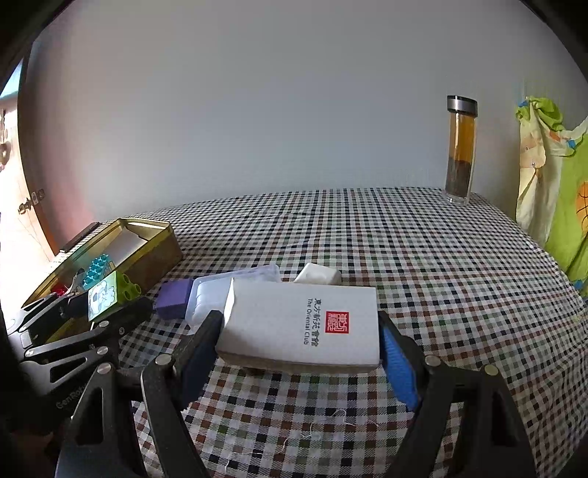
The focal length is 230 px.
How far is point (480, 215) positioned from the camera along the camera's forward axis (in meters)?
0.326

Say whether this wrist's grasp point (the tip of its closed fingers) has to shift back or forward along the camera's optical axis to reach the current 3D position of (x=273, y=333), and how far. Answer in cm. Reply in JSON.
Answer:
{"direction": "back", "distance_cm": 3.3}

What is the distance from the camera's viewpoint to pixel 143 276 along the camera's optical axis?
0.746 feet

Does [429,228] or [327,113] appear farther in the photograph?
[327,113]

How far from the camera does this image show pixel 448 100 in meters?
0.281

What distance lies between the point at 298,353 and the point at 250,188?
44.2 cm

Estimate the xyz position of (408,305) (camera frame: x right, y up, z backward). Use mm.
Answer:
(104, -48, -192)

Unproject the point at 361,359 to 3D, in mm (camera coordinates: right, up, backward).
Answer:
(27, -45, -88)

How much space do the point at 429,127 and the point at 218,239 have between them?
461 mm

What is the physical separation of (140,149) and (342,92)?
49.0cm

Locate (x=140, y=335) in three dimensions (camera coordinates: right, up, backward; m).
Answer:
(-0.162, -0.083, -0.183)

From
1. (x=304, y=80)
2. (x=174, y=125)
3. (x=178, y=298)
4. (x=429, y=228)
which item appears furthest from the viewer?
(x=174, y=125)

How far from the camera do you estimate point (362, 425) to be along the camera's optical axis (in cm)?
11.3

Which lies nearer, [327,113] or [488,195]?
[327,113]

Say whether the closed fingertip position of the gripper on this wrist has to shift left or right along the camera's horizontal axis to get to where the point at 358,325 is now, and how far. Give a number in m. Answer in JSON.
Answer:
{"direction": "right", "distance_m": 0.026}

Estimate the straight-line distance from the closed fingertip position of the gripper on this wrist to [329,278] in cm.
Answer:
7.9

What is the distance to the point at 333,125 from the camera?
0.387 m

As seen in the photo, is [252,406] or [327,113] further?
[327,113]

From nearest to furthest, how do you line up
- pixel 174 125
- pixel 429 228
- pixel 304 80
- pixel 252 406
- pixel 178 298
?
pixel 252 406 < pixel 178 298 < pixel 429 228 < pixel 304 80 < pixel 174 125

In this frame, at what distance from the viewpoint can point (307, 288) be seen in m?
0.111

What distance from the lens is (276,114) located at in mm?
381

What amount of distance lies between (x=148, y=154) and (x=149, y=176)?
6.0 cm

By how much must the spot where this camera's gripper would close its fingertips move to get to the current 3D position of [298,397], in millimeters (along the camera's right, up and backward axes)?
(0, -62, -6)

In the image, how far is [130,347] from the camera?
169 mm

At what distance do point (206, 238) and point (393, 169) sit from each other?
0.386 meters

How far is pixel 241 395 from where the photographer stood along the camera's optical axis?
5.45 inches

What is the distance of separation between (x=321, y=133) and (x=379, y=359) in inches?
16.48
